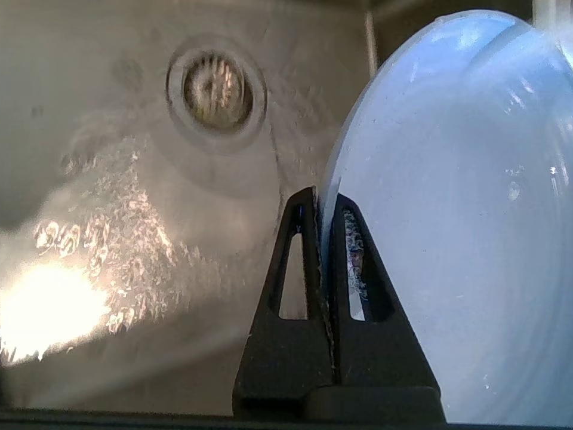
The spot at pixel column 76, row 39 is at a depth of 32.0 centimeters.
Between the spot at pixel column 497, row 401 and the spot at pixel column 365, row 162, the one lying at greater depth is the spot at pixel column 497, row 401.
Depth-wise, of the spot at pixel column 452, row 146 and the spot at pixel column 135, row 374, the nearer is the spot at pixel column 452, row 146.
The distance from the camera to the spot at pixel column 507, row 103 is 19.0 centimeters.
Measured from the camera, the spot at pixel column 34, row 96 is 30.4 centimeters away.
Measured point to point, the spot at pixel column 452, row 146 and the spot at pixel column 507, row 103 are 3.8 centimeters apart.
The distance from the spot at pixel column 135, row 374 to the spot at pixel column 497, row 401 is 31.2 centimeters.
